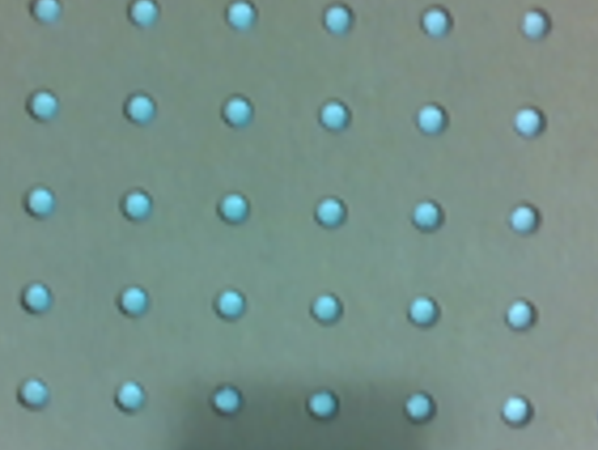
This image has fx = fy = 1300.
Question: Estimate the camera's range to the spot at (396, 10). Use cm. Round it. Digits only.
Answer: 34

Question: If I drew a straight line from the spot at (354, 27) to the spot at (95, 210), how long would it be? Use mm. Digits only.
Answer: 83

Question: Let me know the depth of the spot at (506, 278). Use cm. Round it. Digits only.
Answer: 35

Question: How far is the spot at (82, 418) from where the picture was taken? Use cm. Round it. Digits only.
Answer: 34

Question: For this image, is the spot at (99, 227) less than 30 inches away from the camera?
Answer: yes

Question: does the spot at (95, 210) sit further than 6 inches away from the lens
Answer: yes

